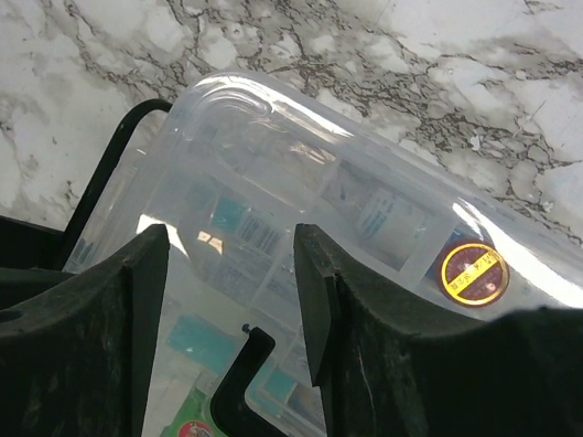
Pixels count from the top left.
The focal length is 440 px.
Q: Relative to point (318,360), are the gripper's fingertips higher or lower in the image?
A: Higher
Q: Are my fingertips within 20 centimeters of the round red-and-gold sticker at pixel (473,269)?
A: Yes
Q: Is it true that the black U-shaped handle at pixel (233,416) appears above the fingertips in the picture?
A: No
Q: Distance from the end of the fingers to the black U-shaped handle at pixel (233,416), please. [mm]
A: ~71 millimeters
